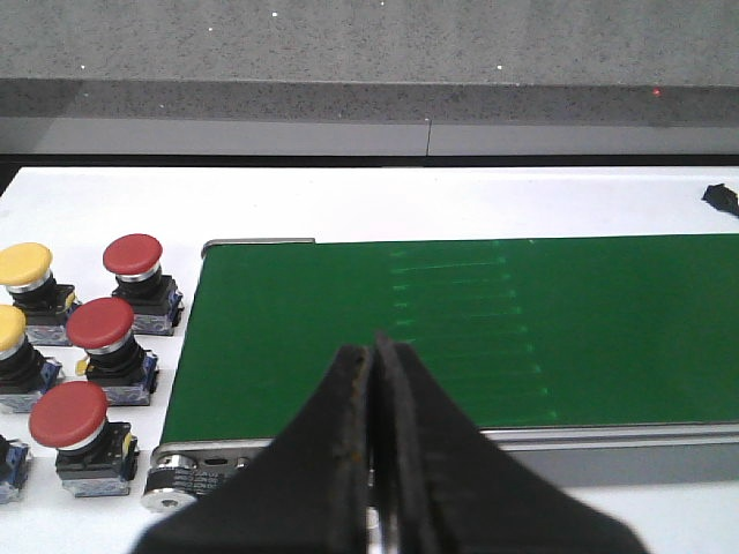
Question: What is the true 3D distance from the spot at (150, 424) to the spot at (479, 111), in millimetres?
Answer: Estimated: 392 millimetres.

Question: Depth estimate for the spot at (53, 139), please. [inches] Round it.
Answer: Roughly 22 inches from the viewpoint.

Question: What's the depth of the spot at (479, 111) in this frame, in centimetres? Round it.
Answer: Looks like 55 centimetres.

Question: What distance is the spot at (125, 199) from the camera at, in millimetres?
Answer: 544 millimetres or so.

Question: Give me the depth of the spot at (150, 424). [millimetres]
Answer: Maybe 381 millimetres.

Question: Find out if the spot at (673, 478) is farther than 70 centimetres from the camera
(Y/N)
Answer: N

